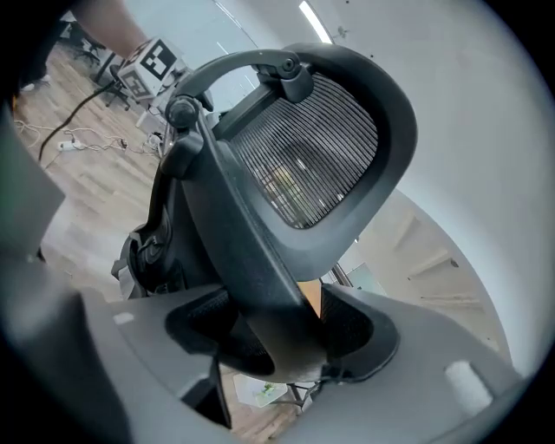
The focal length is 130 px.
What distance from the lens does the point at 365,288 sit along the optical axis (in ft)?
15.658

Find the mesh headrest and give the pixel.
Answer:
(304, 164)
